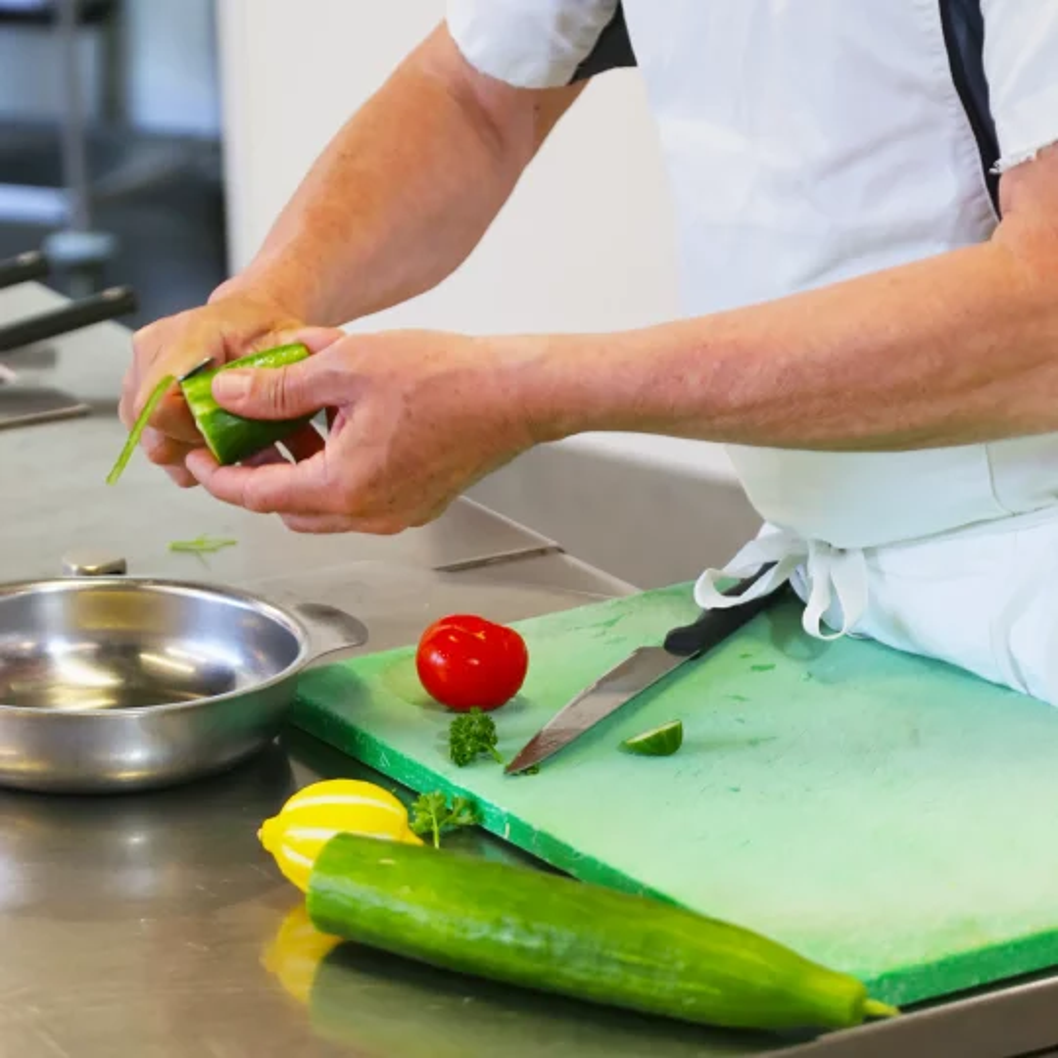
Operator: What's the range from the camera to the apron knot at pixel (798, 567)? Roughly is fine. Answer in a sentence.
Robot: The camera sees the apron knot at pixel (798, 567) at a depth of 202 cm.
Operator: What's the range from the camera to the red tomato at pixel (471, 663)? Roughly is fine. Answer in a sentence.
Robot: The camera sees the red tomato at pixel (471, 663) at a depth of 183 cm.
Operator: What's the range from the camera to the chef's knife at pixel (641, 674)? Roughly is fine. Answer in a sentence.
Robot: The camera sees the chef's knife at pixel (641, 674) at a depth of 188 cm.
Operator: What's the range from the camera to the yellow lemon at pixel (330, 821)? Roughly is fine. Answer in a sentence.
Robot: The camera sees the yellow lemon at pixel (330, 821) at a depth of 164 cm.
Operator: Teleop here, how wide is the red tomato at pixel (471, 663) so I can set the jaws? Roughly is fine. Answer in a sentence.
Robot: Width-wise, the red tomato at pixel (471, 663) comes in at 6 cm.
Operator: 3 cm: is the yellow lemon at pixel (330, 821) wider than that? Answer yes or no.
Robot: yes
